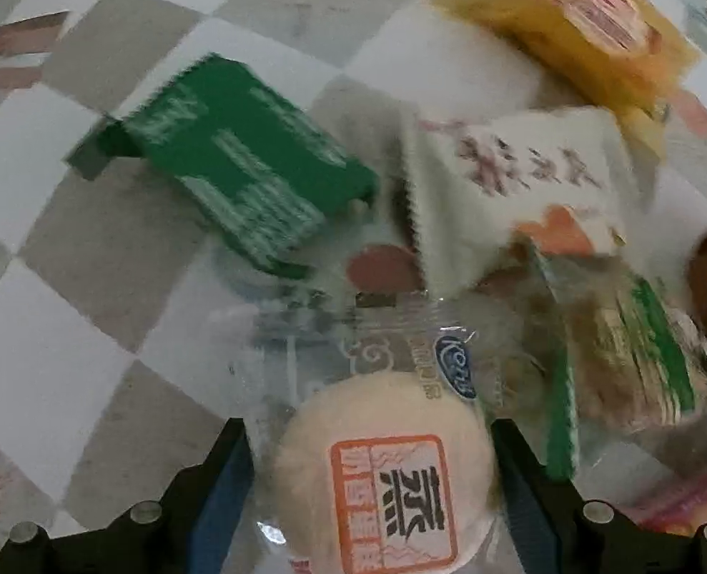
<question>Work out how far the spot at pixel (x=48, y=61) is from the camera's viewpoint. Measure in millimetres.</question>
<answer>~146 millimetres</answer>
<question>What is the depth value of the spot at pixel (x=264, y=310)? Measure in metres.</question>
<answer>~0.132 metres</answer>
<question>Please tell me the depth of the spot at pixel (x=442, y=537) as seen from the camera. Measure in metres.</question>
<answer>~0.079 metres</answer>
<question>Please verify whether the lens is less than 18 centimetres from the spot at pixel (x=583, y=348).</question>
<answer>yes</answer>
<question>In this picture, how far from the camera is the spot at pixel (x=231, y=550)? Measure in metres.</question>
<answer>~0.115 metres</answer>
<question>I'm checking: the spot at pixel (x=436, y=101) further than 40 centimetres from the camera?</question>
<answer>no</answer>
